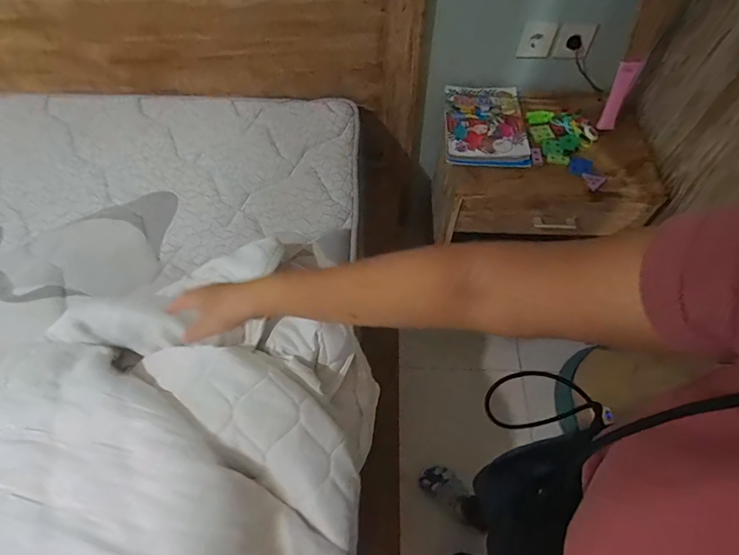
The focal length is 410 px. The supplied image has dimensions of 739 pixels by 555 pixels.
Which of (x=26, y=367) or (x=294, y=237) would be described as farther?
(x=294, y=237)

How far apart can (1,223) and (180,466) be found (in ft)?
2.743

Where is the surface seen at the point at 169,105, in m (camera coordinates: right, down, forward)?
(-0.559, -0.481, 1.142)

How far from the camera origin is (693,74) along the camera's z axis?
941 millimetres

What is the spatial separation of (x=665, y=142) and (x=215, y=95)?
4.073ft

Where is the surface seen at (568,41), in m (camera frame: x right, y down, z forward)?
(0.518, -0.615, 1.063)

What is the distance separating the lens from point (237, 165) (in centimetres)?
105.2

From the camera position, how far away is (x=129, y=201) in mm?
1006

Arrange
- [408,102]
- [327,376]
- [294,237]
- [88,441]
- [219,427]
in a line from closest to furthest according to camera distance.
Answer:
[88,441], [219,427], [327,376], [294,237], [408,102]

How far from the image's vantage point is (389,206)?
140.2 cm

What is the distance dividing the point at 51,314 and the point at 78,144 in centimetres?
50.1

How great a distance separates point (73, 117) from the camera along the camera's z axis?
1.140 metres

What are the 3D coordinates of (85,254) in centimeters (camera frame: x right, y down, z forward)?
(-64.8, -5.3, 93.1)

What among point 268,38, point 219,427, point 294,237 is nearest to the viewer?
point 219,427

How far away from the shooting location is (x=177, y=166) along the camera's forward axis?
41.07 inches

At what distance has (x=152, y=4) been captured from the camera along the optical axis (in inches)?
39.55

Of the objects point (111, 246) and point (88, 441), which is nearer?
point (88, 441)

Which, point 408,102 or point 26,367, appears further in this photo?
point 408,102

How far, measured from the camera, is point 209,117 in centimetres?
111.9

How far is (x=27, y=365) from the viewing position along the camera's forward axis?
0.635 m

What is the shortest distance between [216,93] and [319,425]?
3.456ft

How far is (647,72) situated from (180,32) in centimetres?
116.2

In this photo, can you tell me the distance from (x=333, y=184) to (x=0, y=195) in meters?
0.820
